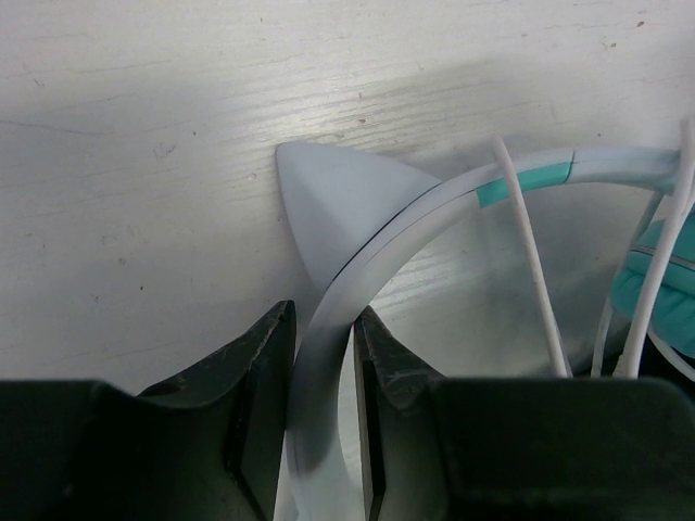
**Are my finger tips less than 7 cm off from the pale curved plastic headband seen at [418, 217]?**
yep

